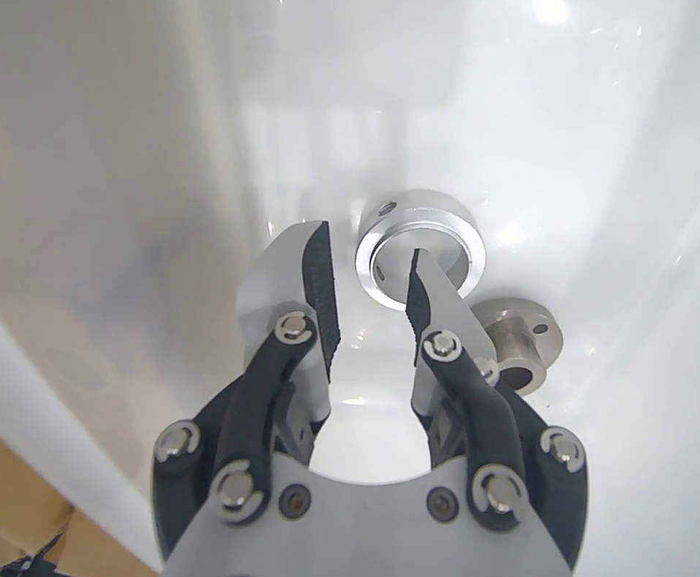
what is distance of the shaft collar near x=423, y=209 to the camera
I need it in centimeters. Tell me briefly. Looking through the camera, the shaft collar near x=423, y=209 is about 12.3 cm away.
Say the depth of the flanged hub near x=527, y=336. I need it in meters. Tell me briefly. The distance from the camera to the flanged hub near x=527, y=336 is 0.151 m.
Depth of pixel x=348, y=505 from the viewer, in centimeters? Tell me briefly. The estimated depth of pixel x=348, y=505 from the camera is 6.1 cm.
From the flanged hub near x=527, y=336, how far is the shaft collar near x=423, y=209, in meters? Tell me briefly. Straight-line distance, the flanged hub near x=527, y=336 to the shaft collar near x=423, y=209: 0.077 m.
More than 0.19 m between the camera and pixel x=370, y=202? no
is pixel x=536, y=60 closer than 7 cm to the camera no
